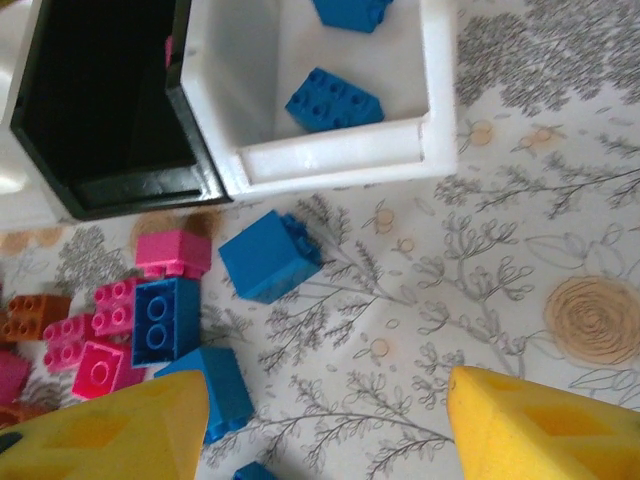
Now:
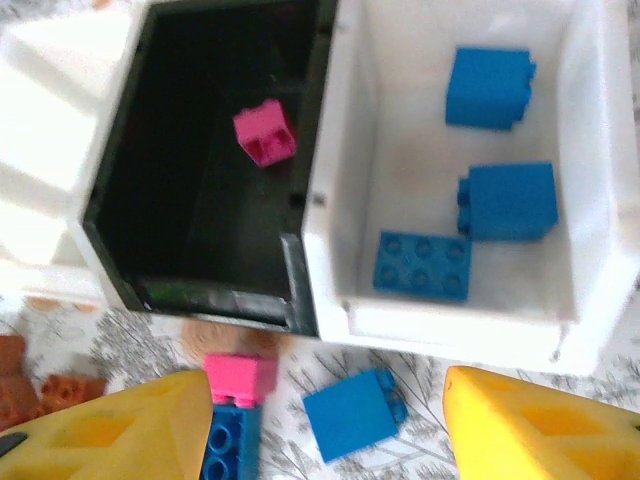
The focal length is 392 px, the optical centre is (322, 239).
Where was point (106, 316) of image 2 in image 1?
[66, 245]
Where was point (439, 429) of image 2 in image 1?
[352, 266]
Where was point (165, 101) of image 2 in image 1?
[84, 31]
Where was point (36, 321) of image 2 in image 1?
[8, 265]
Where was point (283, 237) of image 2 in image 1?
[169, 93]
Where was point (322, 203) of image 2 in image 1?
[194, 53]
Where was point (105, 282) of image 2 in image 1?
[47, 192]
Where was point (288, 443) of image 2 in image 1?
[224, 310]
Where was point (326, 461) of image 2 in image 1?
[242, 296]
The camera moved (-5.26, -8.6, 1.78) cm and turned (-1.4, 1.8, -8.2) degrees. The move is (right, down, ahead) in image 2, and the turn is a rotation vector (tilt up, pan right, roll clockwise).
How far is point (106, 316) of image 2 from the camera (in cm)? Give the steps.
In image 1: (66, 245)
Lens distortion: small
Without the rotation = (66, 245) rotated by (1.4, -1.8, 8.2) degrees = (50, 197)
Shift in y = 197 − 316 = -119 px
Pixels from centre = 197 − 239 = -42 px
Depth = (focal length × move down − pixels from centre × move ahead) ÷ shift = (392 × (-8.6) − (-42) × 1.78) ÷ (-119) = (-3371.2 − (-74.76)) ÷ (-119) = -3296.44 ÷ (-119) = 27.7 cm
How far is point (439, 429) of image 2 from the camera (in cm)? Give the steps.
In image 1: (352, 266)
Lens distortion: small
Without the rotation = (352, 266) rotated by (1.4, -1.8, 8.2) degrees = (336, 259)
Shift in y = 259 − 429 = -170 px
Pixels from centre = 259 − 239 = 20 px
Depth = (focal length × move down − pixels from centre × move ahead) ÷ shift = (392 × (-8.6) − 20 × 1.78) ÷ (-170) = (-3371.2 − 35.6) ÷ (-170) = -3406.8 ÷ (-170) = 20.0 cm
